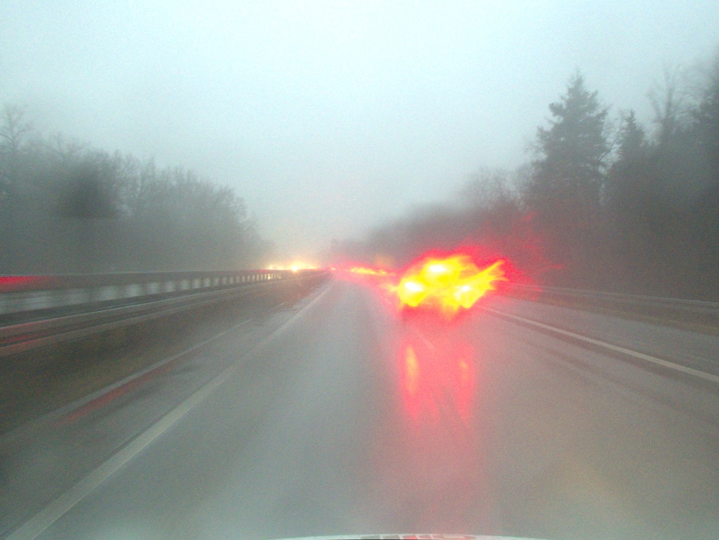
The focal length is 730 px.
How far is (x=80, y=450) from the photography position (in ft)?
20.6

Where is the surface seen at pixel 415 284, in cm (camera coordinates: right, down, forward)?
(139, 33, 1793)

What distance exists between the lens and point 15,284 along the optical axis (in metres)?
8.45

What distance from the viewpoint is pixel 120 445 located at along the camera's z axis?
619 cm

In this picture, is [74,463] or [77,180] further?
[77,180]

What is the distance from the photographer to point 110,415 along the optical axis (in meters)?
7.94

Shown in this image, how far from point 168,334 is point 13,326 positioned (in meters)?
4.10

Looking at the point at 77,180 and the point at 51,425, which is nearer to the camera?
the point at 51,425

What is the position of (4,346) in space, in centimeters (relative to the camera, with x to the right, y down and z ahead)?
(-371, 77, 771)

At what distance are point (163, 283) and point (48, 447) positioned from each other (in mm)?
9045

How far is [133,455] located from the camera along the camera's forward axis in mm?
6171

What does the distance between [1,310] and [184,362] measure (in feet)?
10.8

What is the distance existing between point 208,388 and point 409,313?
9.25m

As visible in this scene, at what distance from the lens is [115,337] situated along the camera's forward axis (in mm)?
12711

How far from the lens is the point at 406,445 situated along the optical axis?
21.1ft

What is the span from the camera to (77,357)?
11345 mm

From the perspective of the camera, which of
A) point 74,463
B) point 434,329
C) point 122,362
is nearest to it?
point 74,463

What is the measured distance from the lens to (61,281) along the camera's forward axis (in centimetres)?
949

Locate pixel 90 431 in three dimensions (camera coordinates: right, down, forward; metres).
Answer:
(-2.72, 1.56, 7.45)

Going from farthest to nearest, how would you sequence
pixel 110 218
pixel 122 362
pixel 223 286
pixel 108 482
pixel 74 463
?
pixel 223 286, pixel 110 218, pixel 122 362, pixel 74 463, pixel 108 482

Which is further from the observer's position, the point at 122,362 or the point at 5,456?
the point at 122,362

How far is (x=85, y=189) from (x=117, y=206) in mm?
519

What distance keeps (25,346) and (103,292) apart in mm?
3224
